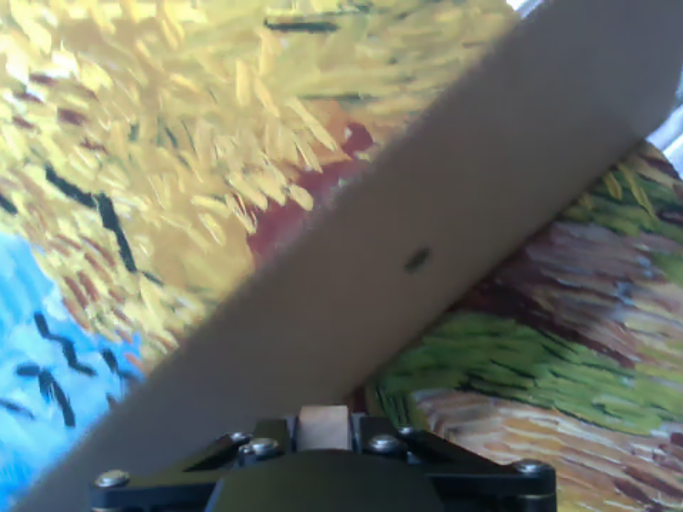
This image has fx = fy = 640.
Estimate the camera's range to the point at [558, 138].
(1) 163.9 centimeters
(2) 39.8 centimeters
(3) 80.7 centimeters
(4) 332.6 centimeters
(2)
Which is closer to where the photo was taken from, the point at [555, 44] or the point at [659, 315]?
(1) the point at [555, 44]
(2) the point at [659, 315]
(1)
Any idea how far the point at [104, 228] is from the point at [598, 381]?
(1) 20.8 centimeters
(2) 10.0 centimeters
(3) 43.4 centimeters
(3)
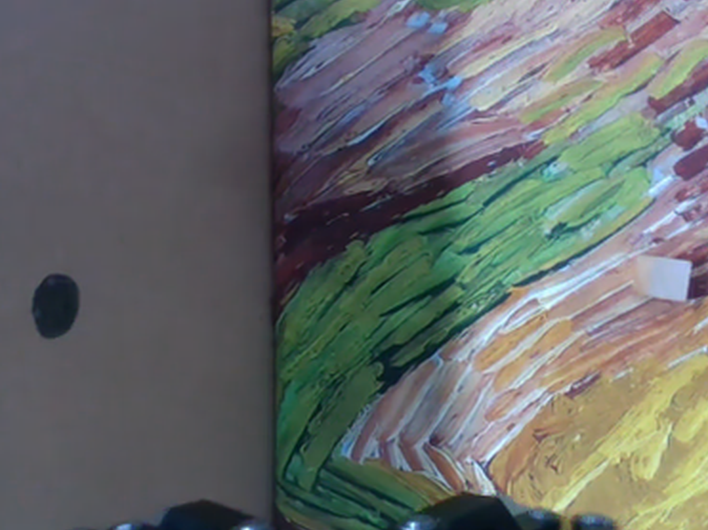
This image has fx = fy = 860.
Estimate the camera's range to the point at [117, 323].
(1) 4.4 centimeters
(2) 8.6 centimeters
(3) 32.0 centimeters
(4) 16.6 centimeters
(3)
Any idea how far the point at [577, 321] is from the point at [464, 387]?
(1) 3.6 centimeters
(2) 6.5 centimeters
(2)
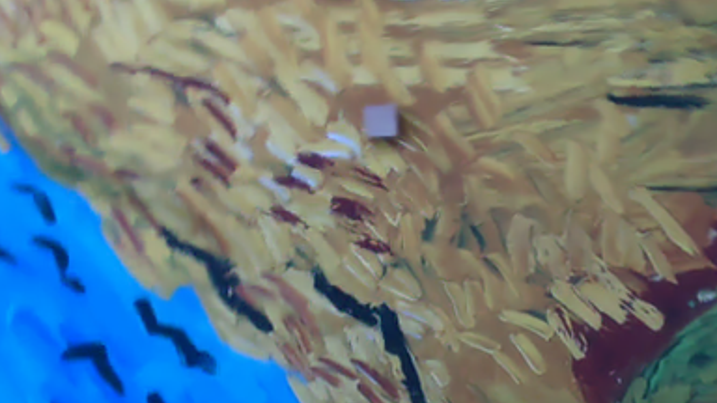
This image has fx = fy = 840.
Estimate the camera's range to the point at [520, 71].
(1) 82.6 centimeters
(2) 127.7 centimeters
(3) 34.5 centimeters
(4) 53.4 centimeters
(4)
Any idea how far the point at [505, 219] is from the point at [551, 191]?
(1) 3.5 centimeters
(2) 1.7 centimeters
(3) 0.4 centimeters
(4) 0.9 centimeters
(1)
